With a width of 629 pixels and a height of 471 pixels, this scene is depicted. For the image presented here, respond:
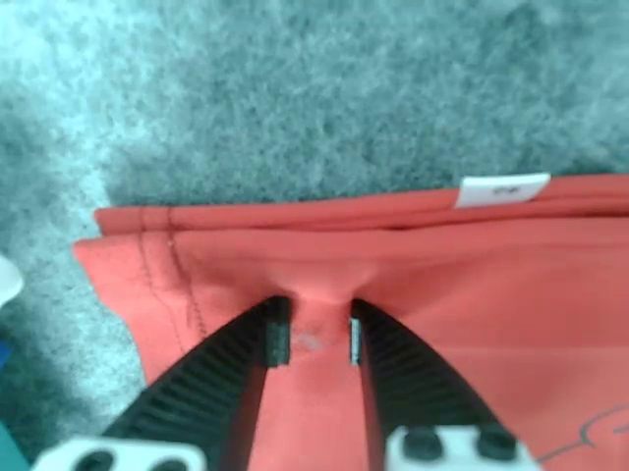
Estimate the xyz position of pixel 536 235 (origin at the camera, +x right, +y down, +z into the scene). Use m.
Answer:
(0.055, -0.001, 0.111)

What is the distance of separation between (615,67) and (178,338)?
0.427 ft

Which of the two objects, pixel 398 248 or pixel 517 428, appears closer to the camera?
pixel 398 248

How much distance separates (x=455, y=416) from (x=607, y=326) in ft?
0.22

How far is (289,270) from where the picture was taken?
0.12m

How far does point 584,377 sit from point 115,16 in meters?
0.15

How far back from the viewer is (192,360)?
3.90 inches

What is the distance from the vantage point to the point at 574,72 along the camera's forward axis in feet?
0.34

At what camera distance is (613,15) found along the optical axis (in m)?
0.10

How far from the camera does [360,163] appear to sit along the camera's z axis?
0.369ft

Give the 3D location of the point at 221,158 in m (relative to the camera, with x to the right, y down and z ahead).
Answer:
(-0.022, -0.019, 0.109)

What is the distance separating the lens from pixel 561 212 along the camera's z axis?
110mm

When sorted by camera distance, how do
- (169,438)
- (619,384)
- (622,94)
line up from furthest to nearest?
(619,384), (622,94), (169,438)

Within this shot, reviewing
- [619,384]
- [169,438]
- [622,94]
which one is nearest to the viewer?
[169,438]

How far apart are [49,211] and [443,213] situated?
0.323 ft

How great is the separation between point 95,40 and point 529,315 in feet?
0.41

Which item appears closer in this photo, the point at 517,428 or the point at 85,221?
the point at 85,221

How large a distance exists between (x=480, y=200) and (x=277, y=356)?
6.6 cm

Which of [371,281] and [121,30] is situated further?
[371,281]

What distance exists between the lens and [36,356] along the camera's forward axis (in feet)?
0.45

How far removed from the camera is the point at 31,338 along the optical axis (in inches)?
5.29

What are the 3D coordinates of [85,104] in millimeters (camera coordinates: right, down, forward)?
(-50, -29, 99)

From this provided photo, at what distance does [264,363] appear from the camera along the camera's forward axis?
11.6cm
